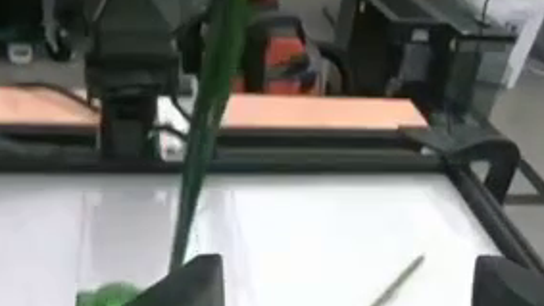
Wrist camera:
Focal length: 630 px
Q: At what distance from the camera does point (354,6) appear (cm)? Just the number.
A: 245.8
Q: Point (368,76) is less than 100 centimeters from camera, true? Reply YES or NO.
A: NO
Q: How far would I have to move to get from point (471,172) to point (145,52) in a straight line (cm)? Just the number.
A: 37.9
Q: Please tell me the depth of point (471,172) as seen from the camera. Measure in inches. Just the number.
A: 27.3
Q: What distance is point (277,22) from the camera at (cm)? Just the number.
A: 188.2
